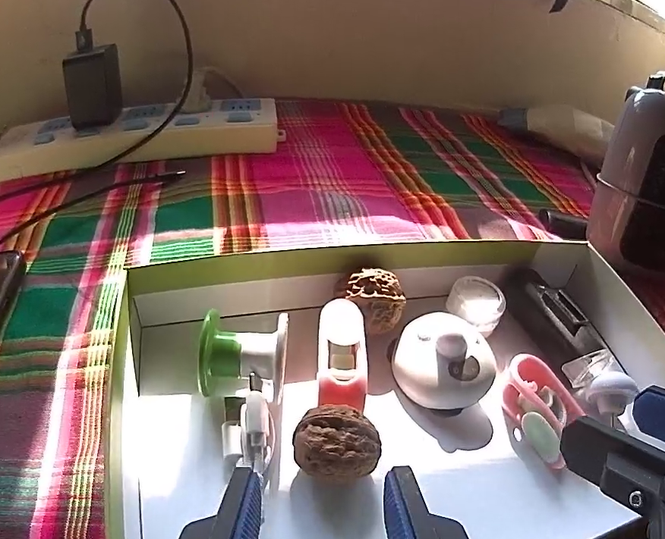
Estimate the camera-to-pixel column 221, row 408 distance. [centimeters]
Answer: approx. 17.0 cm
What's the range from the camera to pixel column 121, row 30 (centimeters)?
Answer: approx. 39.1 cm
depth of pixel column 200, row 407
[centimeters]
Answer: approx. 16.9 cm
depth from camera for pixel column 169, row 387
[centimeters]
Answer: approx. 17.5 cm
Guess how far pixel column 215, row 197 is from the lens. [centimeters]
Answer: approx. 29.4 cm
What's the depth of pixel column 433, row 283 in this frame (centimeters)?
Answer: approx. 22.7 cm
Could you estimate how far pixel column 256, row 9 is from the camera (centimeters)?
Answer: approx. 41.6 cm
